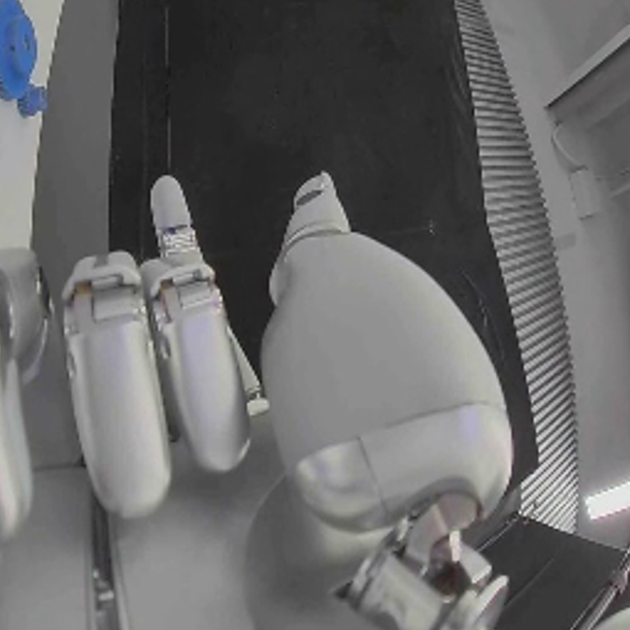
Seen from the camera, the point at <226, 33> lies at a depth of 0.78 m.
In terms of distance to the camera, between the point at <520, 53> and the point at <127, 112> the larger belongs to the point at <520, 53>.
Looking through the camera, the point at <384, 174> is about 1.01 m away.
With the point at <124, 43> set to zero depth, the point at <502, 193> sits at 0.63 m.
